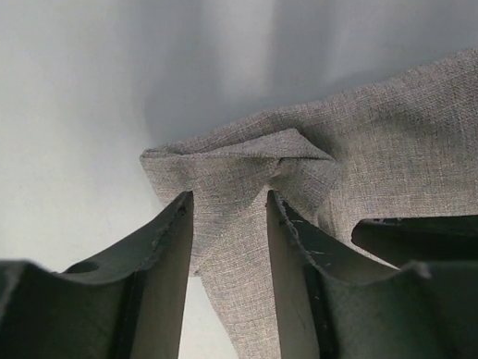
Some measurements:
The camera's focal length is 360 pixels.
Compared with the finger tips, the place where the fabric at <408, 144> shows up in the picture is higher.
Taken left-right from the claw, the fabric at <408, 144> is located 7.8 centimetres to the right.
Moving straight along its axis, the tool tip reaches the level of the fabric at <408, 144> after 1.9 centimetres.
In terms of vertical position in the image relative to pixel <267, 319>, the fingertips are further up.
